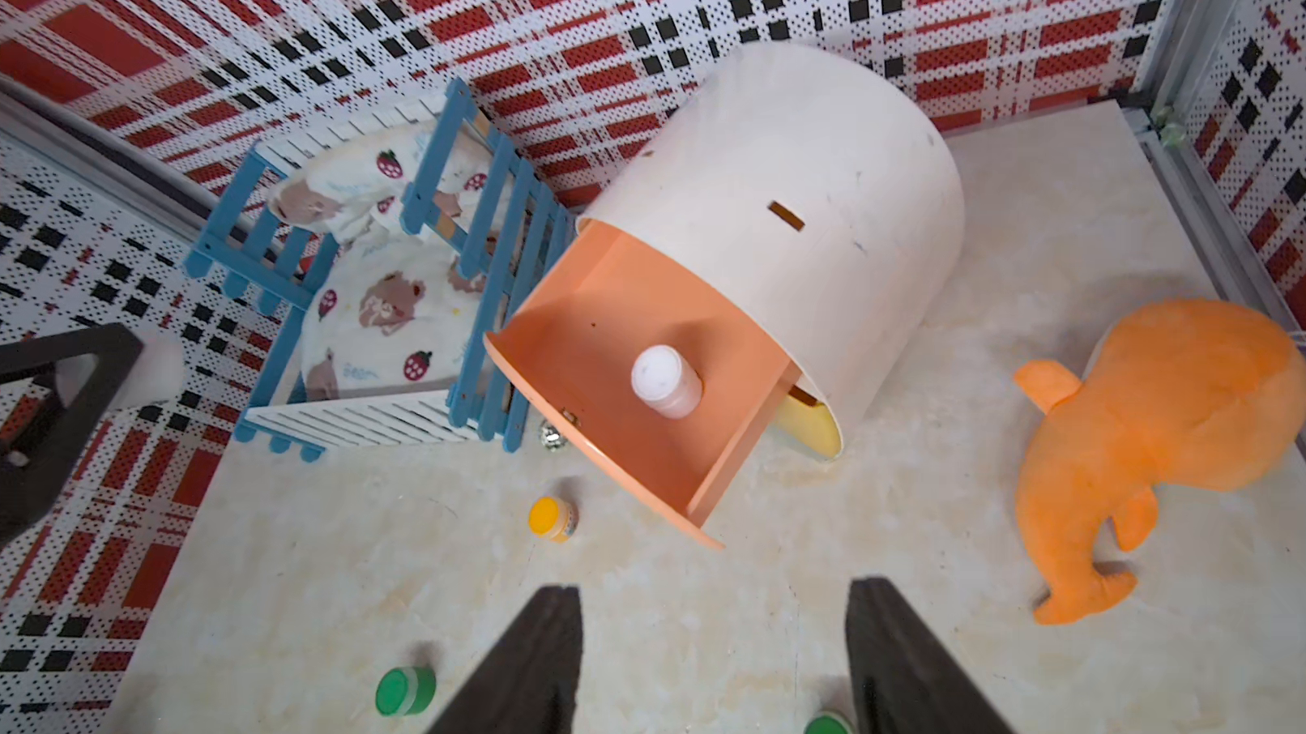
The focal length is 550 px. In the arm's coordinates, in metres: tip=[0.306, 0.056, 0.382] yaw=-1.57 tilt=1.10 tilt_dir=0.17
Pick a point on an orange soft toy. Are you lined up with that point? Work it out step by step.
Orange soft toy: pixel (1189, 405)
Where the gripper would land if lowered vertically: (869, 700)
Error right in the image ≈ 0.219 m
Error up in the image ≈ 0.138 m
Image right, in the arm's axes = (cos(yaw), sin(yaw)) = (cos(-1.57), sin(-1.57)) = (0.001, -1.000)
Image up, in the arm's axes = (-sin(yaw), cos(yaw)) = (1.000, 0.001)
Move = error right * image right + error up * image up = 0.219 * (0.001, -1.000) + 0.138 * (1.000, 0.001) = (0.138, -0.219) m
Goal = tip + move = (0.306, 0.056) + (0.138, -0.219) = (0.444, -0.163) m
Length of the move = sqrt(0.138^2 + (-0.219)^2) = 0.259 m
Lined up (within 0.02 m)? 0.259 >= 0.02, so no
